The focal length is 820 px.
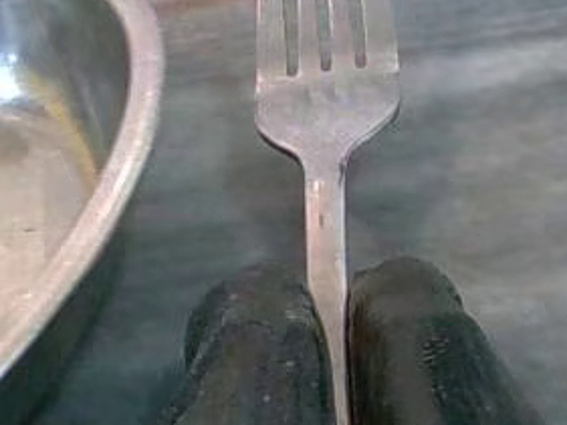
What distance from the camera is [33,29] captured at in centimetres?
14.8

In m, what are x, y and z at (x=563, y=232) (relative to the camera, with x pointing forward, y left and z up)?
(0.106, -0.037, -0.003)

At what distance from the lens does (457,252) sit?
104 millimetres

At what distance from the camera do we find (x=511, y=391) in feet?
0.254

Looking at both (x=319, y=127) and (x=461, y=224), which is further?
(x=319, y=127)

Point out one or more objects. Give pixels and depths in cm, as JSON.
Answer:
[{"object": "fork", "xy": [327, 109], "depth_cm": 13.2}]

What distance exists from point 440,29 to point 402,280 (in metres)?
0.062

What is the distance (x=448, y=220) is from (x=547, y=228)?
0.013 meters

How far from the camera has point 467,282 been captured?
0.098m

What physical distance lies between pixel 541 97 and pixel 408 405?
2.90 inches

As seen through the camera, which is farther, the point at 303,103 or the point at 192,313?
the point at 303,103

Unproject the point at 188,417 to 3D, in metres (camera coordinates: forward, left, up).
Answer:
(0.071, 0.009, -0.018)

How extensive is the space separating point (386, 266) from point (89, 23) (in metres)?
0.069

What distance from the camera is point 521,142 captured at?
12.1 cm

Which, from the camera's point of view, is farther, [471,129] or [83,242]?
[471,129]

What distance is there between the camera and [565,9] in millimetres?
145

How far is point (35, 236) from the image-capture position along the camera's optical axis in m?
0.131

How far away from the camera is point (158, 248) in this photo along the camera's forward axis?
4.73 inches
